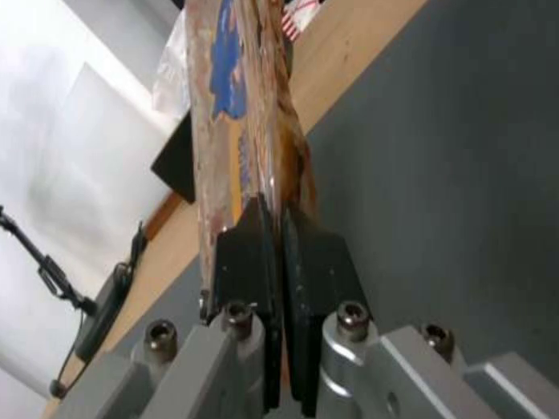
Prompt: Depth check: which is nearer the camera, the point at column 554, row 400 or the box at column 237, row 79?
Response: The point at column 554, row 400.

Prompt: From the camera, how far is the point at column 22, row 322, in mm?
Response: 994 mm.

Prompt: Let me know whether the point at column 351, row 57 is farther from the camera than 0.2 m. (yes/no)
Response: Yes.

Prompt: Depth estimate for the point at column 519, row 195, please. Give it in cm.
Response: 17.3 cm.

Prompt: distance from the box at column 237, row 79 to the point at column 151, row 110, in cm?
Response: 52.5 cm.

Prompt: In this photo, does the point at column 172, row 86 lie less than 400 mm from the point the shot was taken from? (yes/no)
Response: No.

